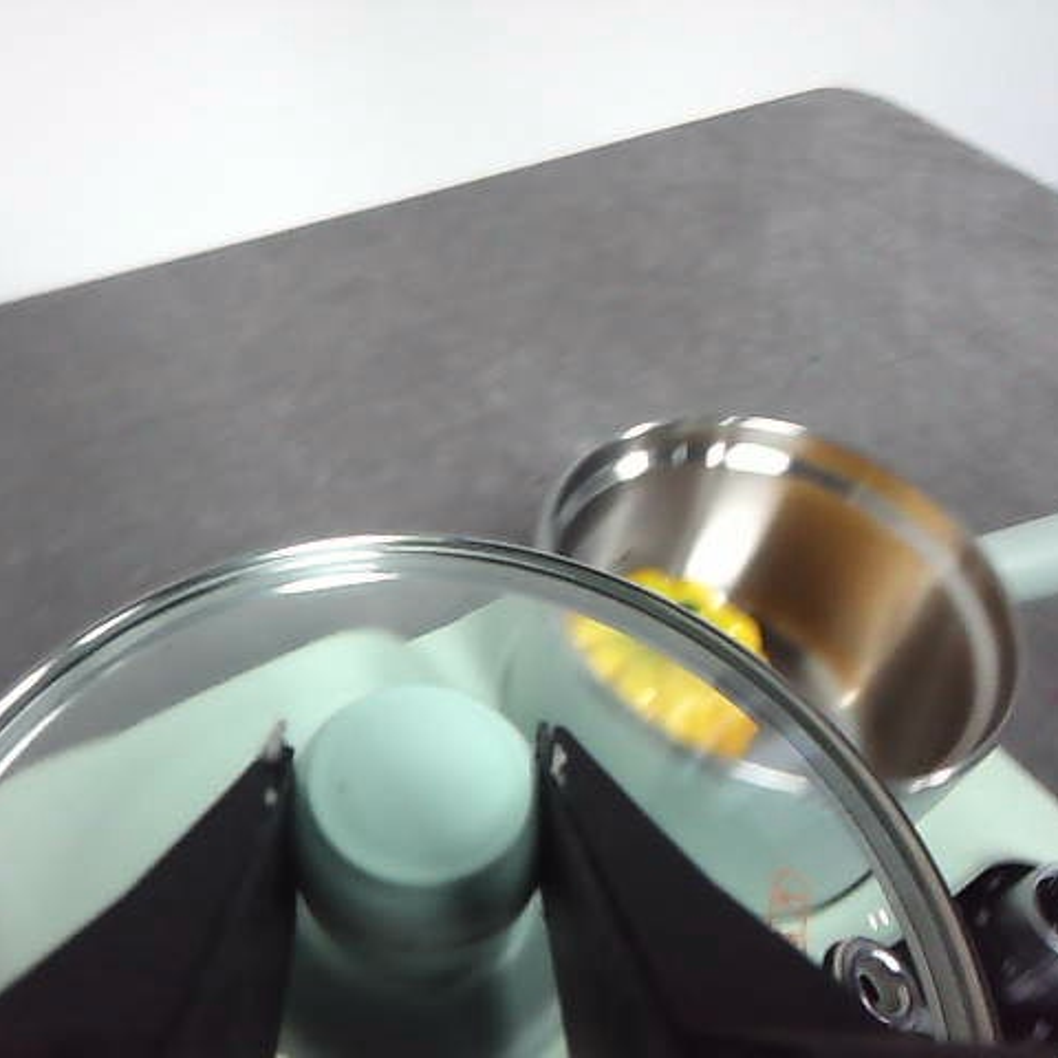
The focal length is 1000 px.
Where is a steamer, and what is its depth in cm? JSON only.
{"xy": [799, 585], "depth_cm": 40.9}
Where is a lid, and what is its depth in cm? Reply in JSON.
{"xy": [378, 818], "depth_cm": 10.6}
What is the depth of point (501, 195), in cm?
77.7
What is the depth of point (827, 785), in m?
0.16
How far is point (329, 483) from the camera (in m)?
0.55
